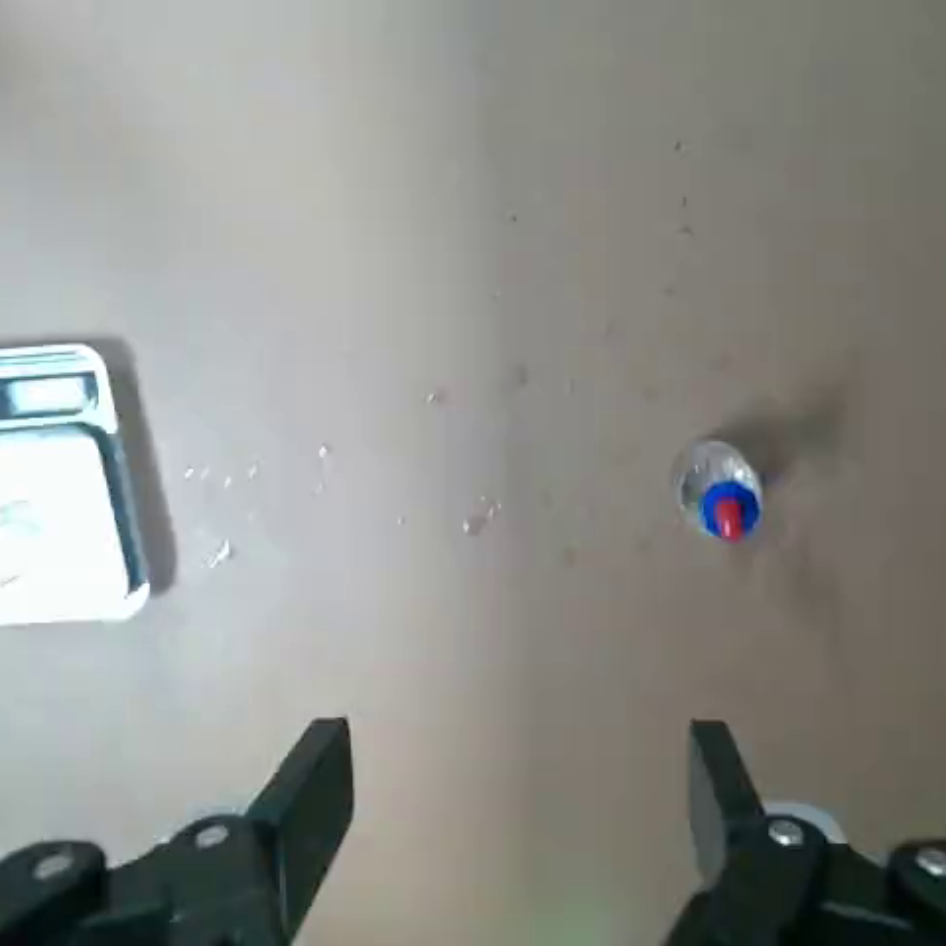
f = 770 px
Is 14 cm more than the distance from the fingertips to the slim dropper bottle seen at <722, 495>? Write 1 for yes and 0 for no. Answer: 0
